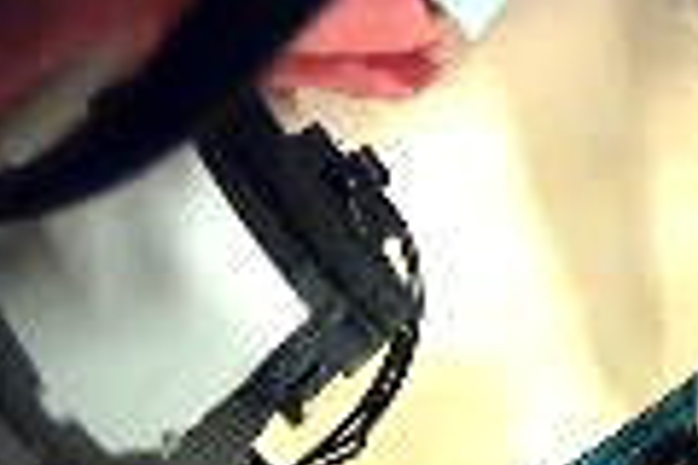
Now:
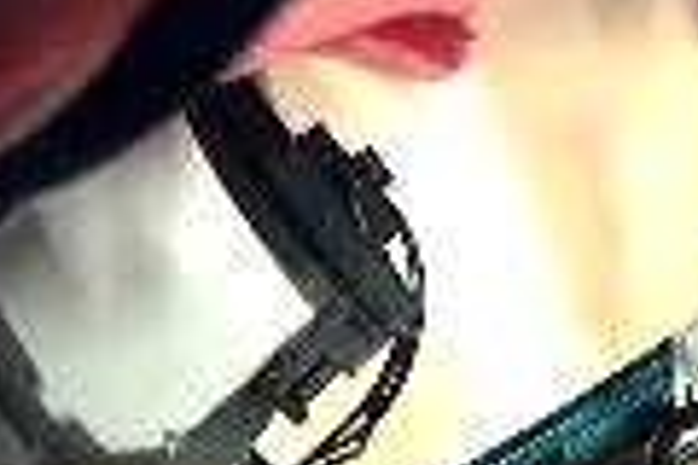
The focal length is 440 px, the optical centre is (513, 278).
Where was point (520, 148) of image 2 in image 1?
[550, 189]
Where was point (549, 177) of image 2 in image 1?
[580, 218]
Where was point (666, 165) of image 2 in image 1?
[697, 198]
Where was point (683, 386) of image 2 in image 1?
out of view
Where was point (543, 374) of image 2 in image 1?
[571, 420]
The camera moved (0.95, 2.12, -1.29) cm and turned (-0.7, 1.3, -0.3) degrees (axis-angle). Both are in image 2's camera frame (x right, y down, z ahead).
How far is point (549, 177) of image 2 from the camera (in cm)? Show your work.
In image 1: (580, 218)
Lens distortion: small
With the camera's turn undone = (580, 218) rotated by (0.7, -1.3, 0.3) degrees = (570, 213)
Disparity in y = 213 - 177 = 36 px
Pixels from centre = 213 - 278 = -65 px
Depth = (focal length * move down - pixels from centre * move ahead) / disparity = (440 * 2.12 - (-65) * (-1.29)) / 36 = (932.8 - 83.85) / 36 = 848.95 / 36 = 23.6 cm
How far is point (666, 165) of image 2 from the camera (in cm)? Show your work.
In image 1: (697, 198)
Lens distortion: too large to triangulate
Depth: about 27.6 cm
